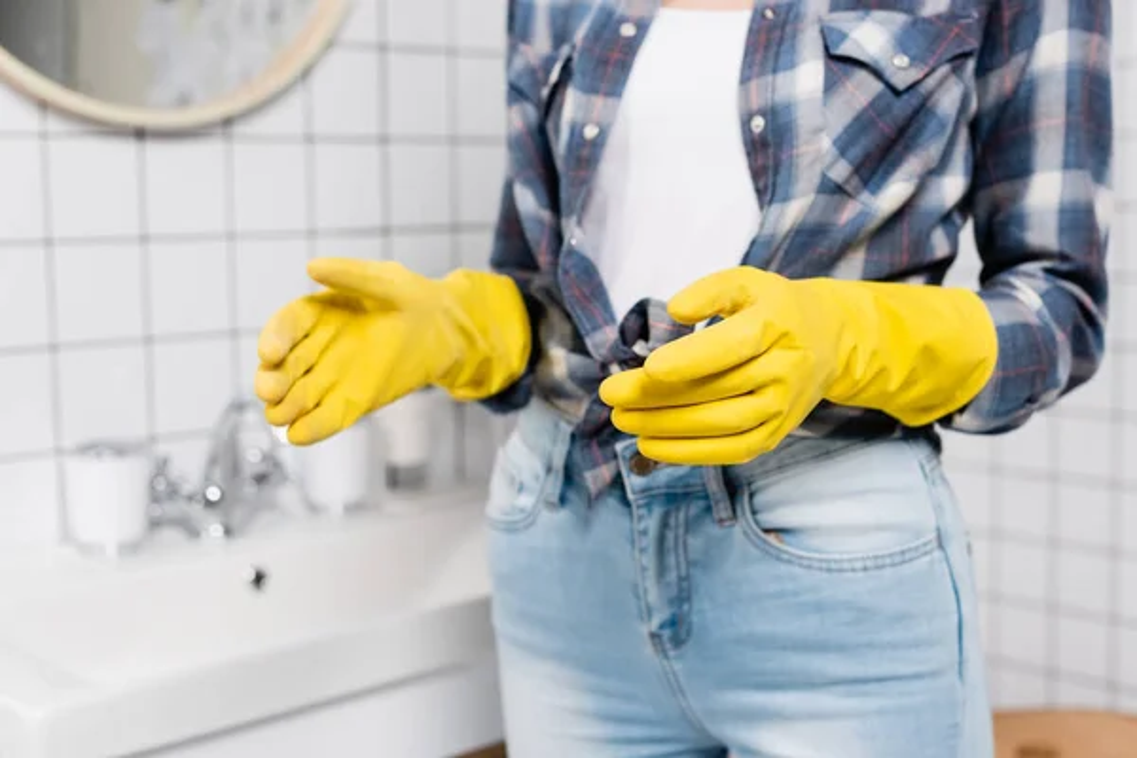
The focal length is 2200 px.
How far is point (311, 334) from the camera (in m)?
1.629
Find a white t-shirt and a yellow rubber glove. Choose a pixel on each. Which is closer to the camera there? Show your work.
White t-shirt: at (673, 162), depth ~ 172.3 cm
Yellow rubber glove: at (798, 362), depth ~ 142.6 cm
Compare the depths: 142.6 < 172.3
Closer: yellow rubber glove
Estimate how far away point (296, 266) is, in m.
2.412
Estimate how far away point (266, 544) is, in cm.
225.9
